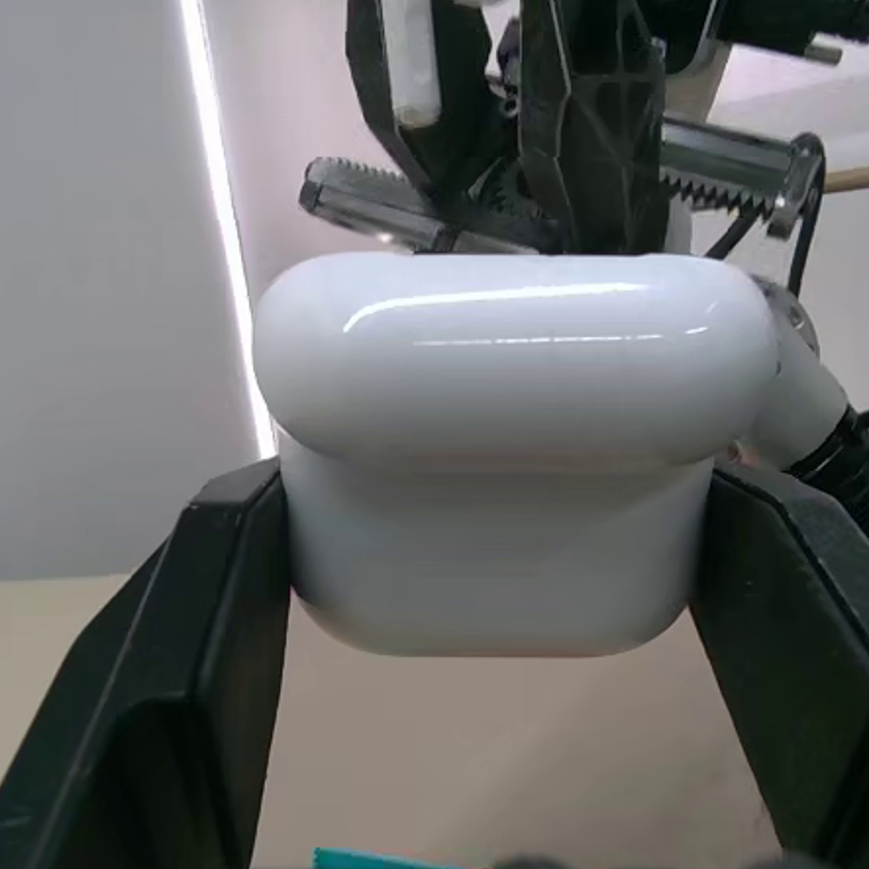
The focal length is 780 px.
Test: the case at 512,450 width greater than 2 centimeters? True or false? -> True.
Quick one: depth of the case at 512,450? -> 7.4 centimeters.
